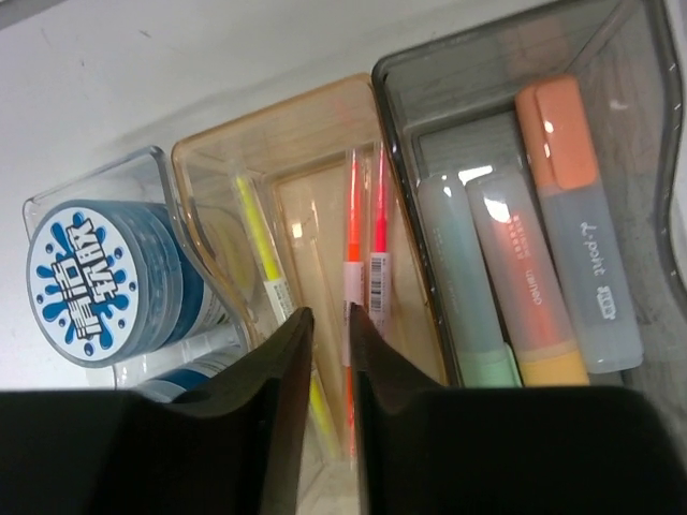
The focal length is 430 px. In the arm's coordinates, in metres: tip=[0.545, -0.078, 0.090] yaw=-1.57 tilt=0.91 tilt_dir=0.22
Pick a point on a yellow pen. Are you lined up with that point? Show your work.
Yellow pen: pixel (253, 219)
Going straight down, the gripper lands at: (367, 300)
Error right in the image ≈ -0.040 m
Error up in the image ≈ 0.038 m
Image right, in the arm's axes = (cos(yaw), sin(yaw)) = (cos(-1.57), sin(-1.57)) = (0.001, -1.000)
Image up, in the arm's axes = (-sin(yaw), cos(yaw)) = (1.000, 0.001)
Move = error right × image right + error up × image up = -0.040 × (0.001, -1.000) + 0.038 × (1.000, 0.001) = (0.038, 0.040) m
New position = tip + move = (0.545, -0.078) + (0.038, 0.040) = (0.583, -0.038) m
Distance to move = √(0.038² + 0.040²) = 0.055 m
Lined up (within 0.02 m)? 0.055 ≥ 0.02, so no
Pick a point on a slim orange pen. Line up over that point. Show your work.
Slim orange pen: pixel (354, 268)
Going straight down, the gripper lands at: (367, 300)
Error right in the image ≈ -0.005 m
Error up in the image ≈ 0.016 m
Image right, in the arm's axes = (cos(yaw), sin(yaw)) = (cos(-1.57), sin(-1.57)) = (0.001, -1.000)
Image up, in the arm's axes = (-sin(yaw), cos(yaw)) = (1.000, 0.001)
Move = error right × image right + error up × image up = -0.005 × (0.001, -1.000) + 0.016 × (1.000, 0.001) = (0.016, 0.005) m
New position = tip + move = (0.545, -0.078) + (0.016, 0.005) = (0.561, -0.073) m
Distance to move = √(0.016² + 0.005²) = 0.017 m
Lined up to begin with (within 0.02 m)? 0.017 < 0.02, so yes
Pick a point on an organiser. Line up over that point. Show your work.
Organiser: pixel (447, 90)
Going straight down, the gripper lands at: (367, 300)
Error right in the image ≈ 0.040 m
Error up in the image ≈ 0.082 m
Image right, in the arm's axes = (cos(yaw), sin(yaw)) = (cos(-1.57), sin(-1.57)) = (0.001, -1.000)
Image up, in the arm's axes = (-sin(yaw), cos(yaw)) = (1.000, 0.001)
Move = error right × image right + error up × image up = 0.040 × (0.001, -1.000) + 0.082 × (1.000, 0.001) = (0.082, -0.040) m
New position = tip + move = (0.545, -0.078) + (0.082, -0.040) = (0.627, -0.118) m
Distance to move = √(0.082² + (-0.040)²) = 0.091 m
Lined up to begin with (within 0.02 m)? 0.091 ≥ 0.02, so no
